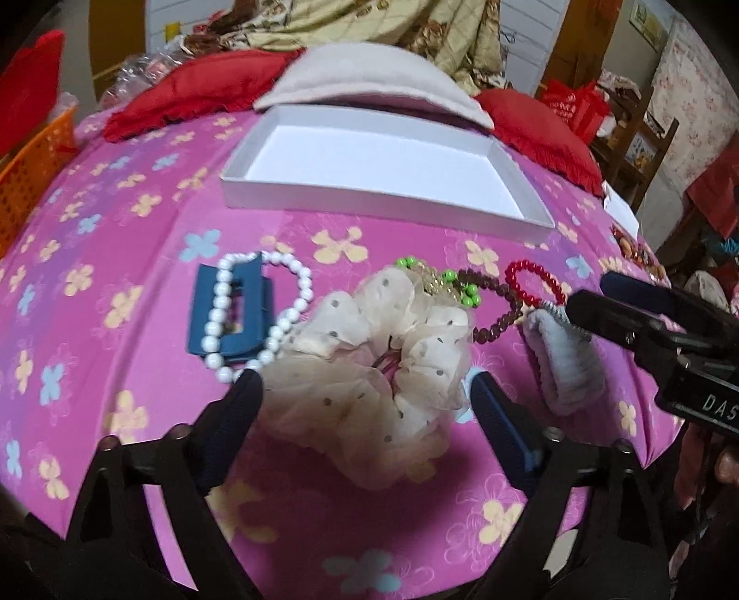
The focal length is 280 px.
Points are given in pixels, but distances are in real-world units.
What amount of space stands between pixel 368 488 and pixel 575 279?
29.7 centimetres

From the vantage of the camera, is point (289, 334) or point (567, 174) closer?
point (289, 334)

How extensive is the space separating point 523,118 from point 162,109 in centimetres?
70.8

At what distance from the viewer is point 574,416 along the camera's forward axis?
6.63 inches

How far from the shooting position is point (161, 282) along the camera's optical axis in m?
0.18

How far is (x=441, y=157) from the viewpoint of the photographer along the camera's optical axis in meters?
0.35

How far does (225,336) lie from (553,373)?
21.0 cm

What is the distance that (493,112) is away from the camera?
463 millimetres

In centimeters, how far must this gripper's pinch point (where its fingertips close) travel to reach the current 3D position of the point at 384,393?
1.4

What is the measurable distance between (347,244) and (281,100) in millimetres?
328

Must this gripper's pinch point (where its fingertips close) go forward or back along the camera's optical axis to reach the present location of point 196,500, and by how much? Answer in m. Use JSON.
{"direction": "back", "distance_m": 0.087}

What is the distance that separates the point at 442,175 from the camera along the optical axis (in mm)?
317

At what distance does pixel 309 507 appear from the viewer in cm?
12.1

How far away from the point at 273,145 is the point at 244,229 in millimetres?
162

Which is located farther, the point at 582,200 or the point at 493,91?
the point at 493,91

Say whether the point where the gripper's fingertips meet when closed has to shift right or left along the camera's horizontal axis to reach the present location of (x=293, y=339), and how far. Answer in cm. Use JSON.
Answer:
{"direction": "left", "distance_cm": 4.0}

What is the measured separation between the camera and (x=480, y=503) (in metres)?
0.13

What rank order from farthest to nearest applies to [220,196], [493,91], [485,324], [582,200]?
1. [493,91]
2. [582,200]
3. [220,196]
4. [485,324]

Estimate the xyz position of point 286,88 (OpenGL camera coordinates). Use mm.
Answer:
(-129, 348, -355)

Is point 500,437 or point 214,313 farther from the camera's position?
point 214,313

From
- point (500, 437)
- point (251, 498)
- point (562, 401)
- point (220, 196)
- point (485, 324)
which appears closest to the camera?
point (500, 437)

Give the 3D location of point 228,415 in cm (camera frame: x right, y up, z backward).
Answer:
(-4.3, -3.5, -7.6)

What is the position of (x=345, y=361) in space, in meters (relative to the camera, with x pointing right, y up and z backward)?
(-0.010, -0.030, -0.144)

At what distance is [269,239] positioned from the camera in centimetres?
21.7

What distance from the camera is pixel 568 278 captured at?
256 millimetres

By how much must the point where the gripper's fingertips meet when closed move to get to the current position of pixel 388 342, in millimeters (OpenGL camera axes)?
(13, 13, -26)

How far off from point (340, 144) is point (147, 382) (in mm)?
333
